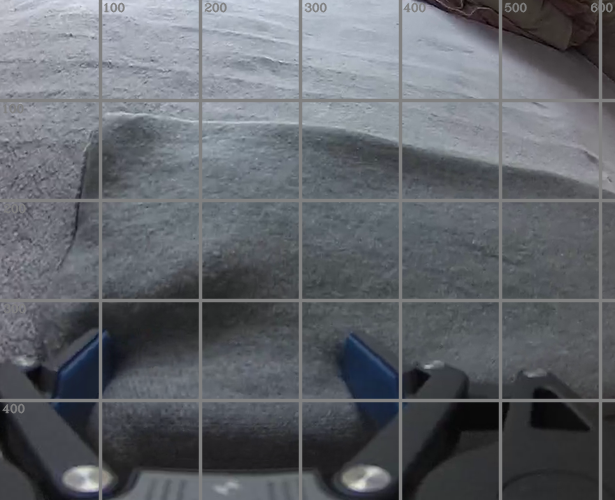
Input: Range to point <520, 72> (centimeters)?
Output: Around 62.1 centimeters.
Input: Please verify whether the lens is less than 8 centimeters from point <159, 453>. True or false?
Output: false
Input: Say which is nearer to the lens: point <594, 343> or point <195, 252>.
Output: It's point <195, 252>.
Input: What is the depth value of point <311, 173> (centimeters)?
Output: Close to 22.7 centimeters.
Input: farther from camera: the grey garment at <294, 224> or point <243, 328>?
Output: I'd go with the grey garment at <294, 224>.
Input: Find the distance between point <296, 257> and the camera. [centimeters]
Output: Close to 18.2 centimeters.
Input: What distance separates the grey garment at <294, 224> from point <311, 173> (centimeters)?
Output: Straight line: 4.1 centimeters.
